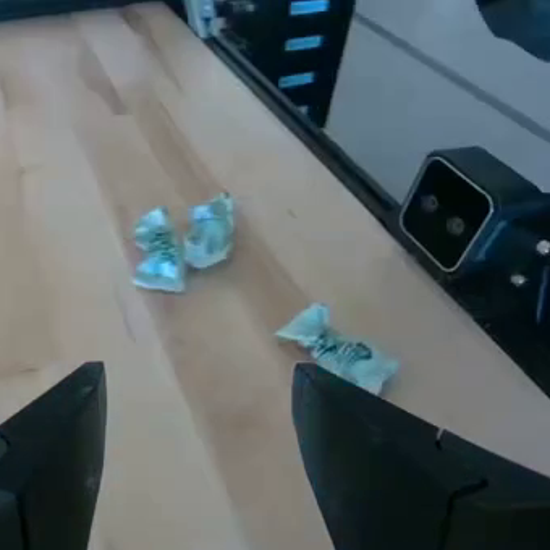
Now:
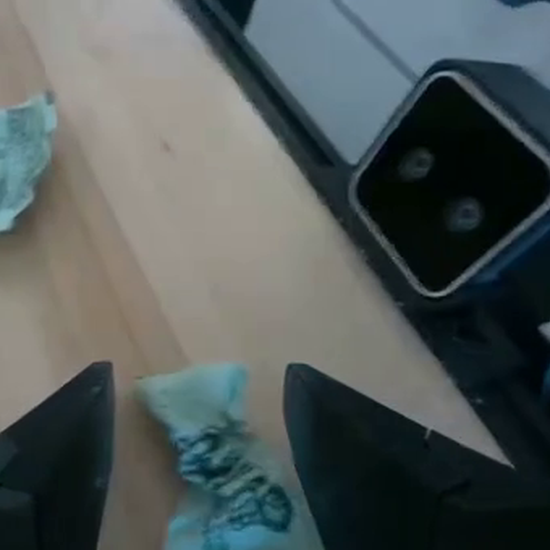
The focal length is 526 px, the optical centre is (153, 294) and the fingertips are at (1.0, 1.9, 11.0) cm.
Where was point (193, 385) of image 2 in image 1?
[304, 319]
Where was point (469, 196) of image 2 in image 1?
[456, 216]
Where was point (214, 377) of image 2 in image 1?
[311, 312]
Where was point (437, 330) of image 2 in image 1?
[461, 292]
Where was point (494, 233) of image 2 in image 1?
[471, 233]
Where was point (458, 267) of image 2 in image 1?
[459, 254]
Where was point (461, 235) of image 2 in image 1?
[457, 236]
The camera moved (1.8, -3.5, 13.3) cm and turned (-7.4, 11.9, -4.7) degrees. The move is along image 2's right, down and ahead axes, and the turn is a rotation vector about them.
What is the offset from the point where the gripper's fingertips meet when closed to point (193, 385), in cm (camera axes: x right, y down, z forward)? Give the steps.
In image 1: (304, 319)
Lens distortion: small
Without the rotation = (304, 319) rotated by (7.4, -11.9, 4.7) degrees = (191, 259)
Parallax in y = 259 - 385 = -126 px
Pixels from centre = 259 - 294 = -35 px
Depth = (focal length · move down - pixels from centre · move ahead) / parallax = (526 · (-3.5) - (-35) · 13.3) / (-126) = (-1841 - (-465.5)) / (-126) = -1375.5 / (-126) = 10.9 cm
Right of the camera = (x - centre x) · depth / focal length = (193 - 153) · 10.9 / 526 = 0.8 cm
Down from the camera = (y - centre y) · depth / focal length = (385 - 294) · 10.9 / 526 = 1.9 cm
From the fingertips = (right, down, depth) - fingertips = (0.8, 1.9, 10.9) - (1.0, 1.9, 11.0) = (-0.2, 0.0, -0.1) cm
If I closed now, would that point be between the fingertips? yes
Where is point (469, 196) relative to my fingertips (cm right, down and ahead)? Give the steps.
In image 1: (456, 216)
Lens distortion: small
Without the rotation = (456, 216) rotated by (7.4, -11.9, 4.7) degrees = (337, 175)
Parallax in x = 337 - 469 = -132 px
Pixels from centre = 337 - 153 = 184 px
Depth = (focal length · move right - pixels from centre · move ahead) / parallax = (526 · 1.8 - 184 · 13.3) / (-132) = (946.8 - 2447.2) / (-132) = -1500.4 / (-132) = 11.4 cm
Right of the camera = (x - centre x) · depth / focal length = (469 - 153) · 11.4 / 526 = 6.8 cm
Down from the camera = (y - centre y) · depth / focal length = (196 - 294) · 11.4 / 526 = -2.1 cm
From the fingertips = (right, down, depth) - fingertips = (6.8, -2.1, 11.4) - (1.0, 1.9, 11.0) = (5.8, -4.0, 0.4) cm
If I closed now, would that point be between the fingertips? no
